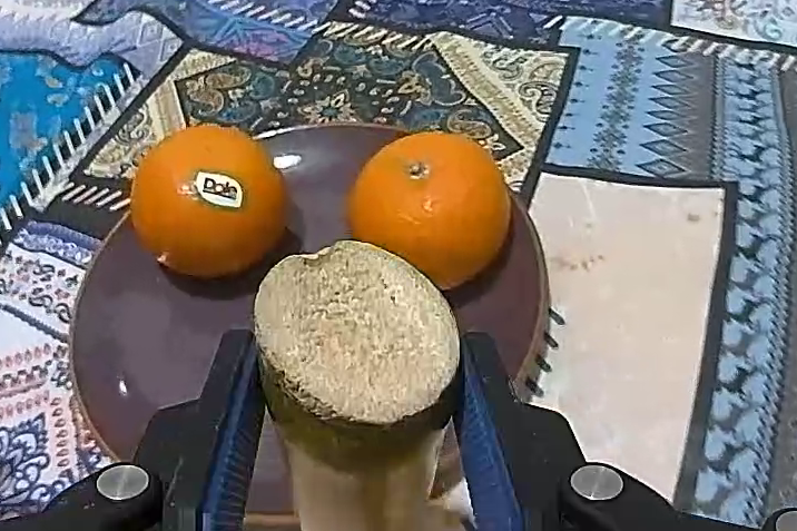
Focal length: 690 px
If this photo were flipped vertically, which side would the small orange at (206, 195) be on, left or right? Left
Which border of the frame, left or right, lies nearest the small orange at (206, 195)? Left
